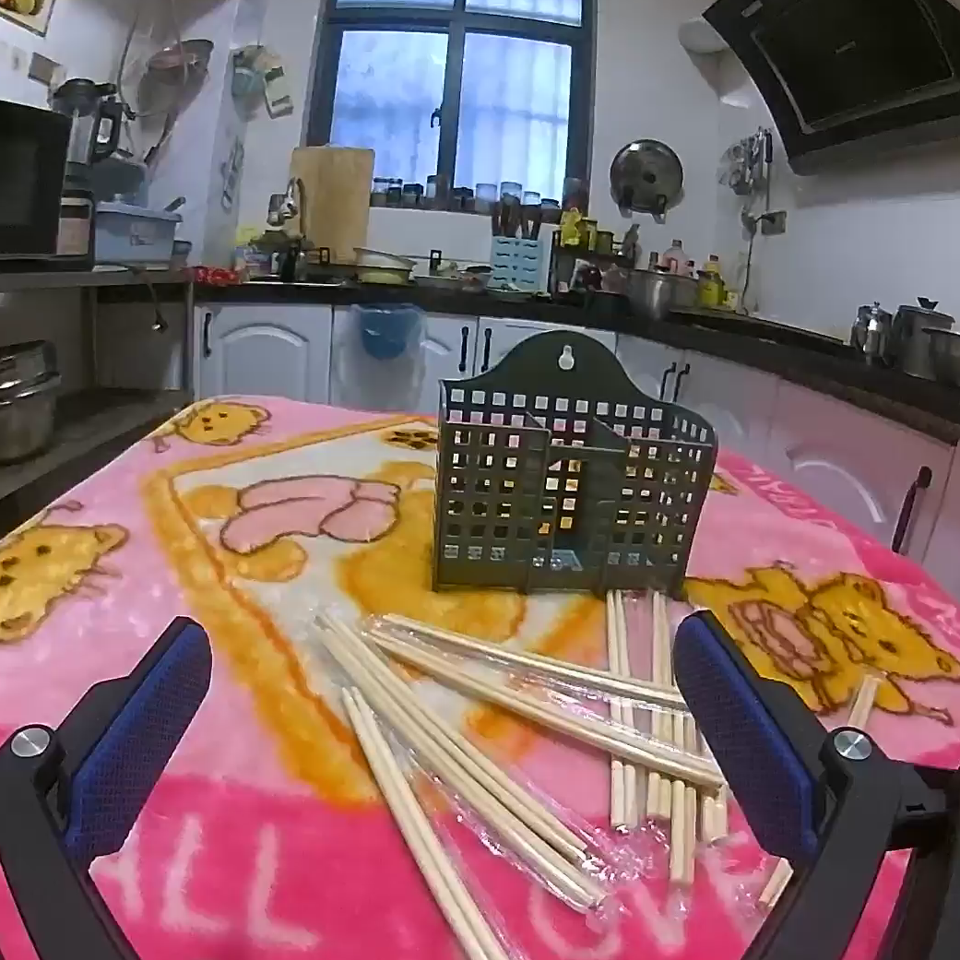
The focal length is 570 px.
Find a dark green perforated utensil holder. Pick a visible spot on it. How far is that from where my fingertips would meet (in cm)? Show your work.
Where the fingertips would meet: pixel (432, 620), depth: about 13.1 cm
Dark green perforated utensil holder: pixel (574, 481), depth: about 34.6 cm
Forward = object depth - fingertip depth = 34.6 - 13.1 = 21.5 cm
Right of the fingertips: about 8.8 cm
Down from the fingertips: about -2.9 cm
Straight-line distance = sqrt(forward^2 + right^2 + down^2) = sqrt(21.5^2 + 8.8^2 + (-2.9)^2) = 23.4 cm
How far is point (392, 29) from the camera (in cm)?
186.3
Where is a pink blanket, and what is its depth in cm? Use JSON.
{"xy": [262, 860], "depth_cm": 15.4}
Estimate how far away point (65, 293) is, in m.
1.37
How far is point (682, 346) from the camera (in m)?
1.13
